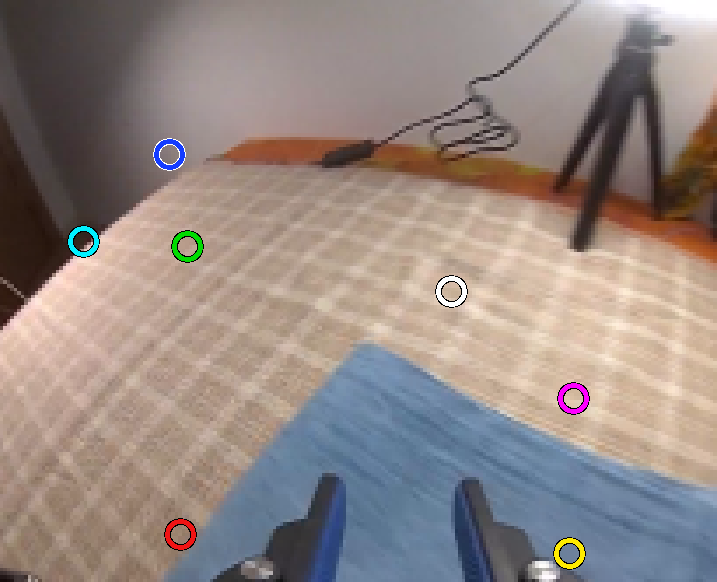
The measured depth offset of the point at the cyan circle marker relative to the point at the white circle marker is 1.14 m.
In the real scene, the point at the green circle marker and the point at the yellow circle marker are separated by 0.42 m, point to point.
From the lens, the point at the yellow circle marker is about 0.15 m away.
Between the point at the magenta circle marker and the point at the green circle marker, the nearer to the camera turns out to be the point at the magenta circle marker.
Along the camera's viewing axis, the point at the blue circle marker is 0.82 m out.
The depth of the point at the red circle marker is 0.20 m.
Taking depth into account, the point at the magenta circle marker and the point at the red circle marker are 0.24 m apart.
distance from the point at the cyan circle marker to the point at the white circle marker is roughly 1.62 m
